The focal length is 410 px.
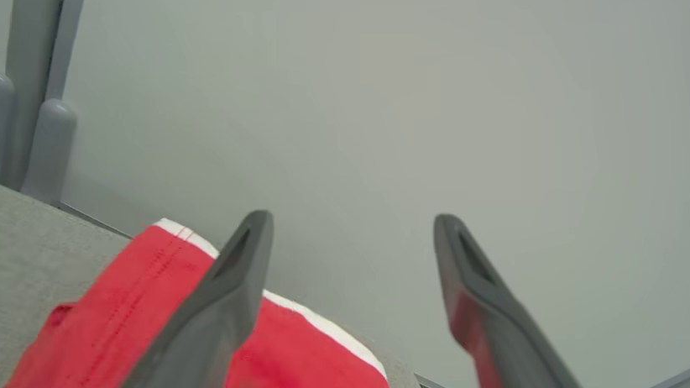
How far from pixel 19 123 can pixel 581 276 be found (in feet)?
2.47

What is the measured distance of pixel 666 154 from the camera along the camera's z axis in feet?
1.51

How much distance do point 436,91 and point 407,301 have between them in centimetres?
34.2

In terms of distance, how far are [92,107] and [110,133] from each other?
33 millimetres

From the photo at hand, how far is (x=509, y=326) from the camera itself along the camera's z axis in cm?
7.2

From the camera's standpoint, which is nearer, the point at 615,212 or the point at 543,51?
the point at 543,51

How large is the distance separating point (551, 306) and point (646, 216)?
0.647 feet

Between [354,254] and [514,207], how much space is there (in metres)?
0.22

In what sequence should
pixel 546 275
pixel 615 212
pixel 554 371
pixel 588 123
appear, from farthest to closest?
pixel 546 275 → pixel 615 212 → pixel 588 123 → pixel 554 371

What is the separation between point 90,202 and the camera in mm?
541

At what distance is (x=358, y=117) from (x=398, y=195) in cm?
11.7

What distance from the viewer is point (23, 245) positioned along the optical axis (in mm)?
231

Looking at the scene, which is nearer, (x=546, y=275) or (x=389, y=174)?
(x=389, y=174)

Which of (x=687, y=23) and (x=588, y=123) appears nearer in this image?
(x=687, y=23)

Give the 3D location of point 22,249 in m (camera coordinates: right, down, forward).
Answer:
(-0.180, 0.031, 0.229)

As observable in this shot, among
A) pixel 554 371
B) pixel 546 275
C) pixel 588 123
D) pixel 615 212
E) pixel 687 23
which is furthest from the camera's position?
pixel 546 275

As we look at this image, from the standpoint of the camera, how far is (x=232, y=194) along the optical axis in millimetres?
522

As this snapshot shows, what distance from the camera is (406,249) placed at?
0.57m

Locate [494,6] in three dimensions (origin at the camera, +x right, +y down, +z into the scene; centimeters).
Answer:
(14.0, -17.6, 38.1)

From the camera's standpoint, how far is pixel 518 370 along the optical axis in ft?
0.21

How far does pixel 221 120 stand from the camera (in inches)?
18.17

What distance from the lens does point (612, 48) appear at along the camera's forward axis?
1.298 ft

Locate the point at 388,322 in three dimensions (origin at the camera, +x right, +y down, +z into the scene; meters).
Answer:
(0.070, 0.208, 0.662)
